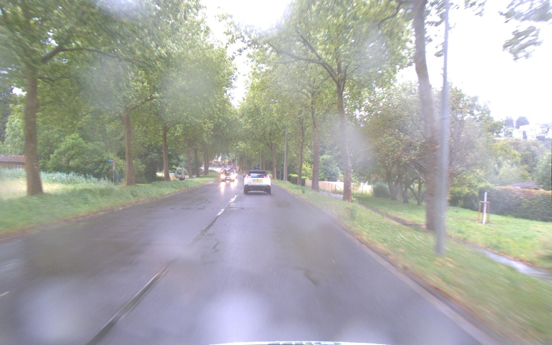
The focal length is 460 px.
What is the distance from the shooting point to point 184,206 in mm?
19232

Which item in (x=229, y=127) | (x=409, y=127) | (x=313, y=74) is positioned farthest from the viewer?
(x=229, y=127)

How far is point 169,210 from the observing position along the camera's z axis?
17428mm

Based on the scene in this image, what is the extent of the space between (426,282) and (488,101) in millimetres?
64796

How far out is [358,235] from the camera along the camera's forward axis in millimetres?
11290

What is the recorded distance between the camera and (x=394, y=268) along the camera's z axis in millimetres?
7620

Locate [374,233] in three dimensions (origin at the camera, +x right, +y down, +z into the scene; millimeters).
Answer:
(2150, 1405, 10651)

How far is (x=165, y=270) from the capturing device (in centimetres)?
710

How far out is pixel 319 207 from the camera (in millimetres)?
19570

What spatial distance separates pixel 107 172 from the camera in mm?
57588

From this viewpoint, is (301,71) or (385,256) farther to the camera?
(301,71)

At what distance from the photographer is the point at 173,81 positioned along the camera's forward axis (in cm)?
2408

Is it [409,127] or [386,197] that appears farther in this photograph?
[386,197]

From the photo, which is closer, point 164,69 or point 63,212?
point 63,212

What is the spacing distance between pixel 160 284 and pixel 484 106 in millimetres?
66915

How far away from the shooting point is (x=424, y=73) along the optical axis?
12.3m

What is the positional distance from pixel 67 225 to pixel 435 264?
951 cm

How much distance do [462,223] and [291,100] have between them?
1705 centimetres

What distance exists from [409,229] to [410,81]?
108ft

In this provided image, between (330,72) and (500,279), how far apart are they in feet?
71.6

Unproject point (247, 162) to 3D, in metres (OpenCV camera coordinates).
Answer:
(-2.07, -0.42, 29.13)

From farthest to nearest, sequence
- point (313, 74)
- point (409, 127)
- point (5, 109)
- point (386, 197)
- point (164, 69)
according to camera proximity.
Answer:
point (386, 197)
point (409, 127)
point (313, 74)
point (5, 109)
point (164, 69)

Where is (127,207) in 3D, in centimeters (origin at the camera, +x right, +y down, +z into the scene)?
(-594, 139, 1802)
